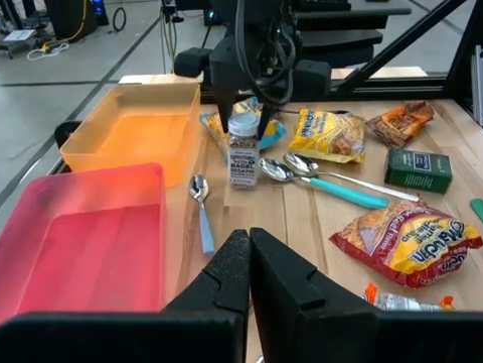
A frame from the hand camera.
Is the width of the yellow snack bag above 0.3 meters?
no
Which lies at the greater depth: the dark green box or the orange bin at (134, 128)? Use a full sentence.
Measured from the camera, the farther of the dark green box and the orange bin at (134, 128) is the orange bin.
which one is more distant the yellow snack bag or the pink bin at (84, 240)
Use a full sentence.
Out of the yellow snack bag and the pink bin at (84, 240), the one further from the camera is the yellow snack bag.
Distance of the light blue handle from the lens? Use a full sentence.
Relative to the camera, the light blue handle sits at a depth of 0.465 meters.
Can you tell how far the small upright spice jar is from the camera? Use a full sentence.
The distance between the lens and the small upright spice jar is 0.450 meters.
